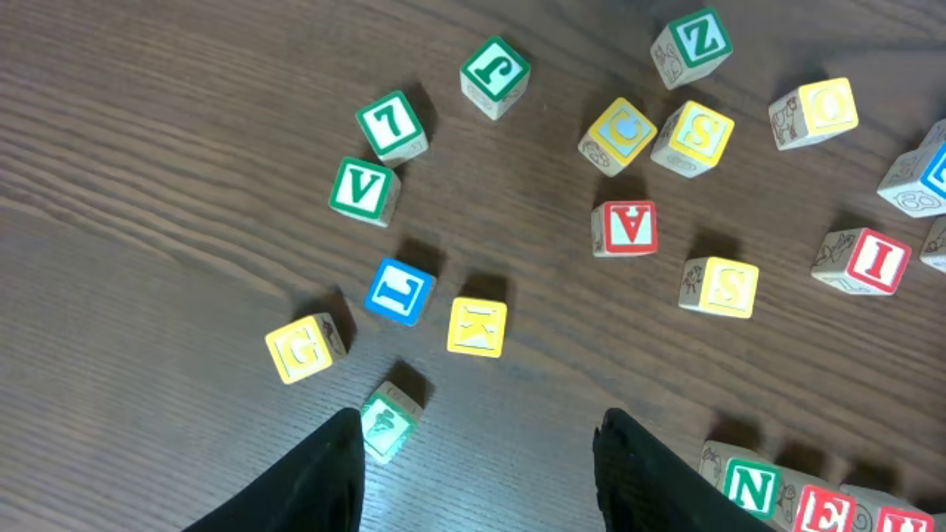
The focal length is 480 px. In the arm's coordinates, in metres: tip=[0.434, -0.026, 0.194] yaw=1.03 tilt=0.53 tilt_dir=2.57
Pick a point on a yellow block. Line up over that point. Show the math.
Yellow block: pixel (478, 316)
Spot straight below the gripper: (467, 350)
Error right in the picture ≈ 0.005 m
Error up in the picture ≈ 0.018 m
Picture right, in the arm's axes = (cos(yaw), sin(yaw)) = (cos(1.03), sin(1.03)) = (0.515, 0.857)
Picture up, in the arm's axes = (-sin(yaw), cos(yaw)) = (-0.857, 0.515)
Move = error right × picture right + error up × picture up = 0.005 × (0.515, 0.857) + 0.018 × (-0.857, 0.515) = (-0.013, 0.014) m
New position = tip + move = (0.434, -0.026) + (-0.013, 0.014) = (0.421, -0.012) m
Distance to move = √((-0.013)² + 0.014²) = 0.019 m
Lined up already (within 0.02 m)? 0.019 < 0.02, so yes
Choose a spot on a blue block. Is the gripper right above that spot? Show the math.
Blue block: pixel (402, 287)
Spot straight below the gripper: (467, 350)
Error right in the picture ≈ -0.037 m
Error up in the picture ≈ 0.034 m
Picture right, in the arm's axes = (cos(yaw), sin(yaw)) = (cos(1.03), sin(1.03)) = (0.515, 0.857)
Picture up, in the arm's axes = (-sin(yaw), cos(yaw)) = (-0.857, 0.515)
Move = error right × picture right + error up × picture up = -0.037 × (0.515, 0.857) + 0.034 × (-0.857, 0.515) = (-0.048, -0.014) m
New position = tip + move = (0.434, -0.026) + (-0.048, -0.014) = (0.386, -0.040) m
Distance to move = √((-0.048)² + (-0.014)²) = 0.050 m
Lined up (within 0.02 m)? 0.050 ≥ 0.02, so no
